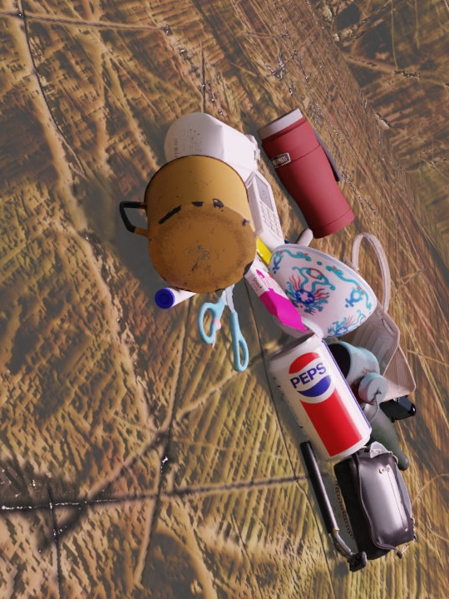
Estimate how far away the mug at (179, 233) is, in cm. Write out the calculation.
Opposite edges: (158, 169), (239, 281)
Physical size parallel to the image plane ≈ 12.7 cm
Size in the image = √((239 - 158)² + (281 - 169)²) = 138 px
Focal length ≈ 760 px
Distance = focal length · physical size / size in the image = 760 · 12.7 / 138 = 69.9 cm
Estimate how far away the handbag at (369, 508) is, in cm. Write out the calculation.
Opposite edges: (361, 448), (391, 550)
Physical size parallel to the image plane ≈ 11.8 cm
Size in the image = √((391 - 361)² + (550 - 448)²) = 106 px
Distance = focal length · physical size / size in the image = 760 · 11.8 / 106 = 84.6 cm
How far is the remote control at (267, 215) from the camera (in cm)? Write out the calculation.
Opposite edges: (254, 170), (273, 250)
Physical size parallel to the image plane ≈ 11.2 cm
Size in the image = √((273 - 254)² + (250 - 170)²) = 82 px
Distance = focal length · physical size / size in the image = 760 · 11.2 / 82 = 103.8 cm
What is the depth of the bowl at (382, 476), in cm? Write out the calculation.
Opposite edges: (374, 442), (412, 519)
Physical size parallel to the image plane ≈ 10.5 cm
Size in the image = √((412 - 374)² + (519 - 442)²) = 86 px
Distance = focal length · physical size / size in the image = 760 · 10.5 / 86 = 92.8 cm
